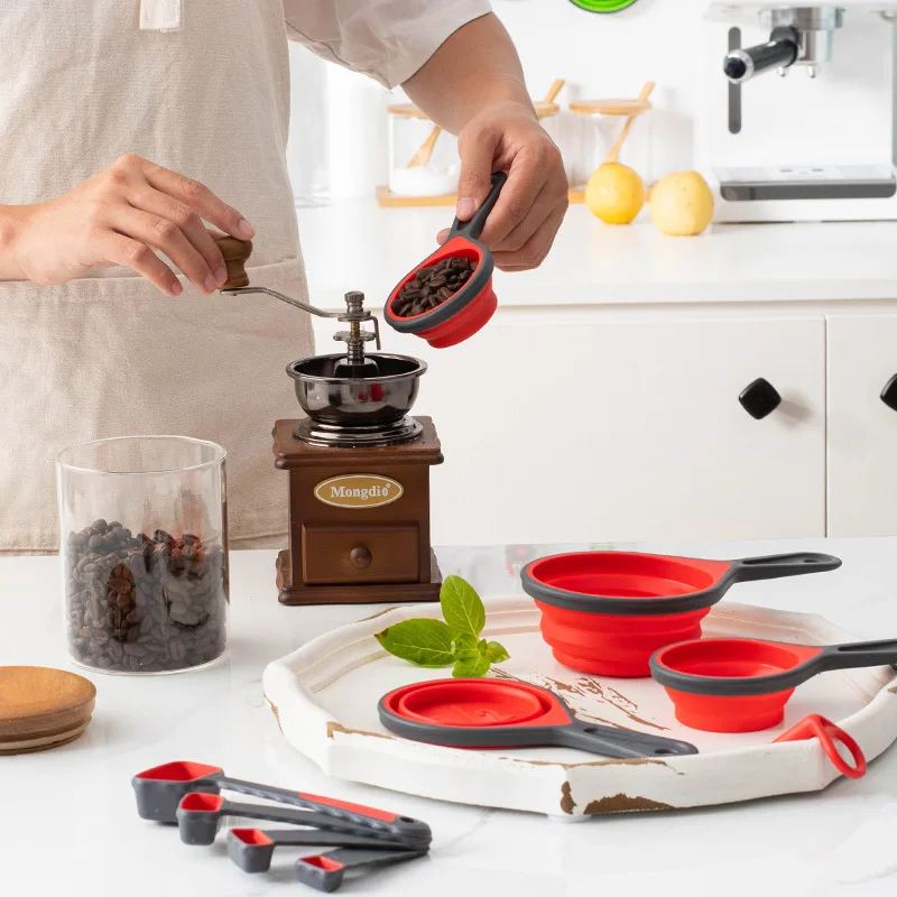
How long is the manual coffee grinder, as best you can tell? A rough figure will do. approx. 0.2 metres
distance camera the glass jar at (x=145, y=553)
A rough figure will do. approx. 1.1 metres
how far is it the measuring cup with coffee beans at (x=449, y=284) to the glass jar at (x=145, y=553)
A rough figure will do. approx. 0.3 metres
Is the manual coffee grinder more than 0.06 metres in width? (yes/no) yes
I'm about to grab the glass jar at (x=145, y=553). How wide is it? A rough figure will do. approx. 0.1 metres
